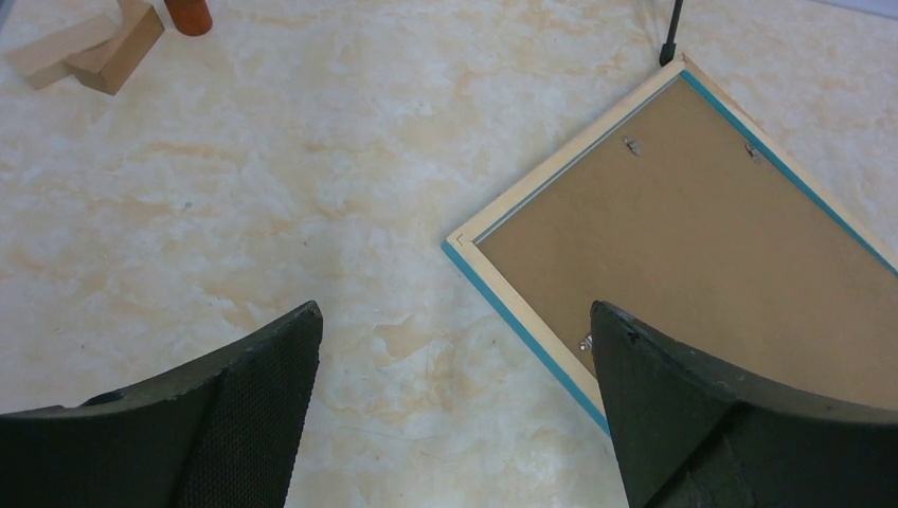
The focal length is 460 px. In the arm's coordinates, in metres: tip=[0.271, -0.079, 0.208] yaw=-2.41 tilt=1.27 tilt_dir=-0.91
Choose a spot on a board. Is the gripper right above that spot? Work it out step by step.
Board: pixel (694, 232)
Where the gripper would land: (399, 382)
Error right in the picture ≈ 0.263 m
Error up in the picture ≈ 0.139 m
Picture right, in the arm's axes = (cos(yaw), sin(yaw)) = (cos(-2.41), sin(-2.41)) = (-0.744, -0.668)
Picture up, in the arm's axes = (-sin(yaw), cos(yaw)) = (0.668, -0.744)
Move = error right × picture right + error up × picture up = 0.263 × (-0.744, -0.668) + 0.139 × (0.668, -0.744) = (-0.103, -0.279) m
Target = tip + move = (0.271, -0.079) + (-0.103, -0.279) = (0.168, -0.358) m
Distance to move = √((-0.103)² + (-0.279)²) = 0.297 m
Lined up (within 0.02 m)? 0.297 ≥ 0.02, so no
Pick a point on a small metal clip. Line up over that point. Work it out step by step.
Small metal clip: pixel (631, 142)
Where the gripper would land: (399, 382)
Error right in the picture ≈ 0.210 m
Error up in the picture ≈ 0.227 m
Picture right, in the arm's axes = (cos(yaw), sin(yaw)) = (cos(-2.41), sin(-2.41)) = (-0.744, -0.668)
Picture up, in the arm's axes = (-sin(yaw), cos(yaw)) = (0.668, -0.744)
Move = error right × picture right + error up × picture up = 0.210 × (-0.744, -0.668) + 0.227 × (0.668, -0.744) = (-0.005, -0.309) m
Target = tip + move = (0.271, -0.079) + (-0.005, -0.309) = (0.266, -0.388) m
Distance to move = √((-0.005)² + (-0.309)²) = 0.309 m
Already lined up (within 0.02 m)? 0.309 ≥ 0.02, so no
